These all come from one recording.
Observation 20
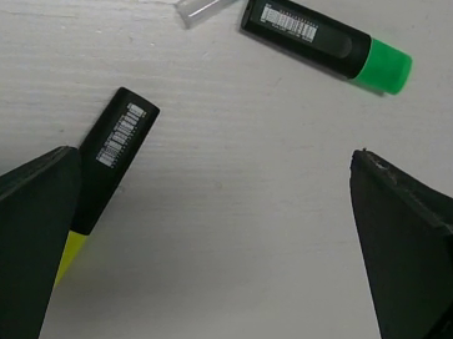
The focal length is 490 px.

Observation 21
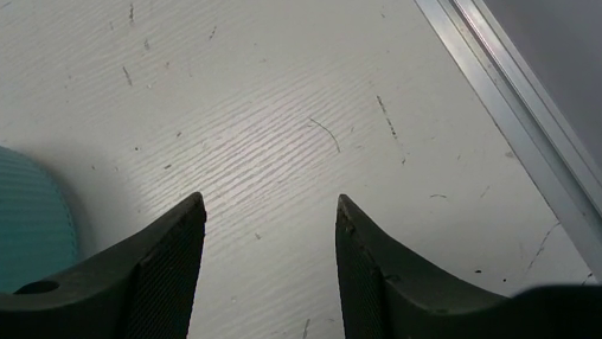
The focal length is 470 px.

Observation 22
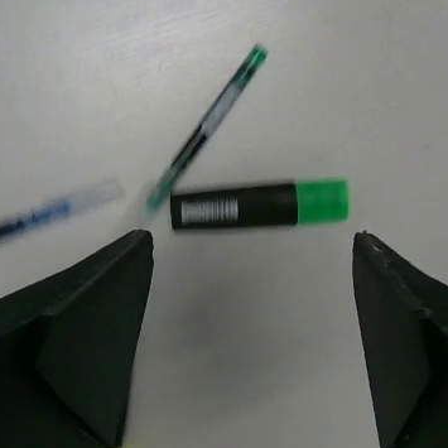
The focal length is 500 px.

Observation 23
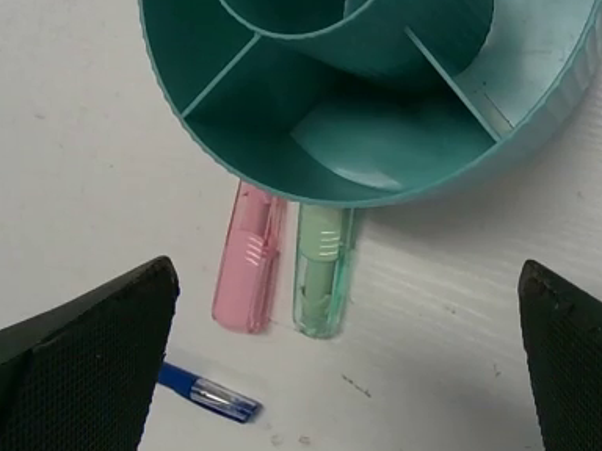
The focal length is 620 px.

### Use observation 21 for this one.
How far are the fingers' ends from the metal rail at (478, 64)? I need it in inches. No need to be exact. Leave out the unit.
8

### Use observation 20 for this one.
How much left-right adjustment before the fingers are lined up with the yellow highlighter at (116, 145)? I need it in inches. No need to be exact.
left 2

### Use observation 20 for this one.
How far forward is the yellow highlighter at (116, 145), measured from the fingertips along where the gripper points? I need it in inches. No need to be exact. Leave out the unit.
2

